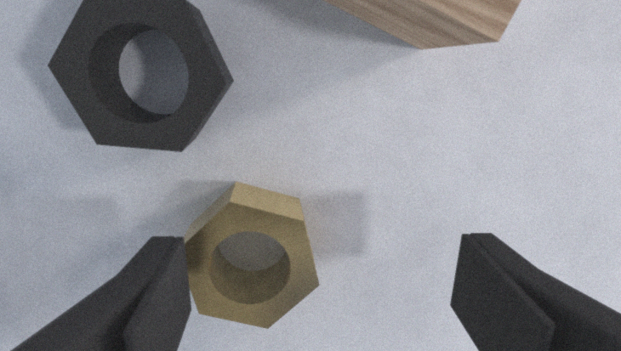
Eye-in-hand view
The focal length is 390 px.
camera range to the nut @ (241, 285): 12.8 centimeters
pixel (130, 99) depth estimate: 11.7 centimeters
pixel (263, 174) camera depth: 12.9 centimeters
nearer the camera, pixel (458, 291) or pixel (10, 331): pixel (458, 291)
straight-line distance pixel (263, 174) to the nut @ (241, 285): 3.8 centimeters
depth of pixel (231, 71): 11.9 centimeters
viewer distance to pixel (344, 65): 12.2 centimeters
